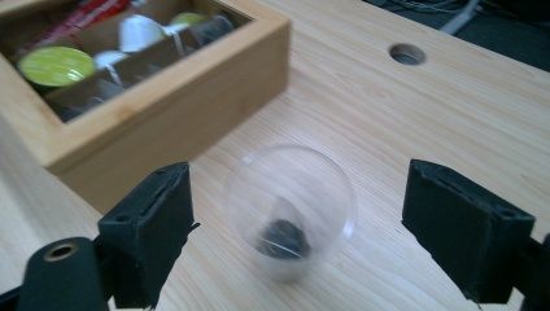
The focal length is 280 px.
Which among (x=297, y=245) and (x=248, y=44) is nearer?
(x=297, y=245)

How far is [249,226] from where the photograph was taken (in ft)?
0.78

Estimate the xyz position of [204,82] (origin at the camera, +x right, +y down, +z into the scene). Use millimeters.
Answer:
(-57, -59, 227)

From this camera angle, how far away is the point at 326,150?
28.6 centimetres

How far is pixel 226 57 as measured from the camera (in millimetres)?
232

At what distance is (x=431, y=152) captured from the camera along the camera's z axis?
0.29 metres

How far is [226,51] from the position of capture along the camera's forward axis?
9.30 inches

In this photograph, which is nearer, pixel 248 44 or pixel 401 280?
pixel 401 280

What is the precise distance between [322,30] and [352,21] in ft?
0.18

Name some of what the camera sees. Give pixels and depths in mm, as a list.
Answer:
- cup [289,207]: 247 mm

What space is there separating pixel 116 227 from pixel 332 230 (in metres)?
0.20

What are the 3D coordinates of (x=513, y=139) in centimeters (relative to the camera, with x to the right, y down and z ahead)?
(25.4, -1.7, 29.7)

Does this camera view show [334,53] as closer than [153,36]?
No

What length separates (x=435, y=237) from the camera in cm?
8.0

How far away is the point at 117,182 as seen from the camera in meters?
0.22

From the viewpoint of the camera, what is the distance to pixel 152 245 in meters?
0.07

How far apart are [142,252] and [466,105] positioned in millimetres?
373

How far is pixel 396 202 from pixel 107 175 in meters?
0.24
